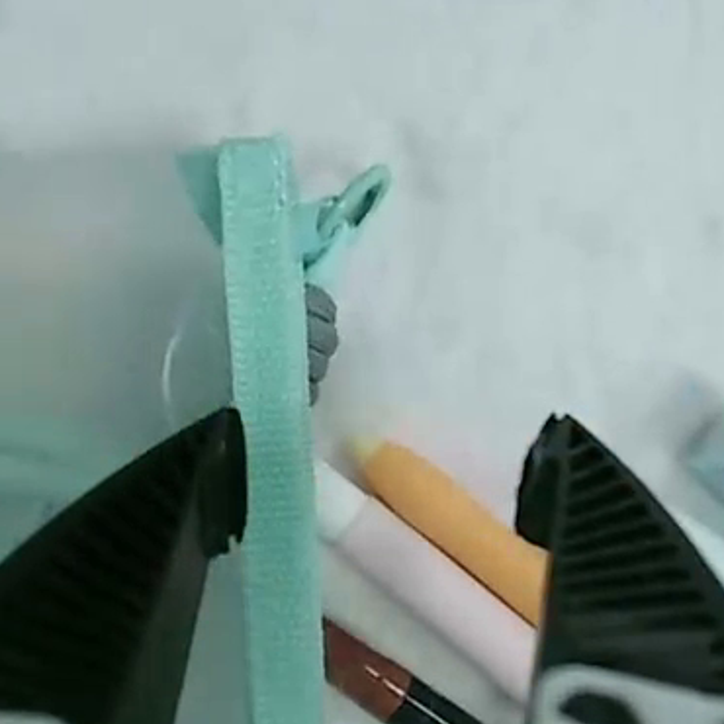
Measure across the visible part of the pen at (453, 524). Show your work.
Actual span ≈ 1.2 cm
Opposite edges: (435, 546), (475, 498)
Apparent span = sqrt((475 - 435)^2 + (546 - 498)^2) = 62 px
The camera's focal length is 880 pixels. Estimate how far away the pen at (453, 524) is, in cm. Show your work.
Depth = focal length * actual span / apparent span = 880 * 1.2 / 62 = 17.0 cm
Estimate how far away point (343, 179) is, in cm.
19.2
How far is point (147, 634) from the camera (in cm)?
9.5
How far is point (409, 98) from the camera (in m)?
0.195
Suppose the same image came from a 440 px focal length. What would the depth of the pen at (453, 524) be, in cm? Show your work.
Depth = focal length * actual span / apparent span = 440 * 1.2 / 62 = 8.5 cm
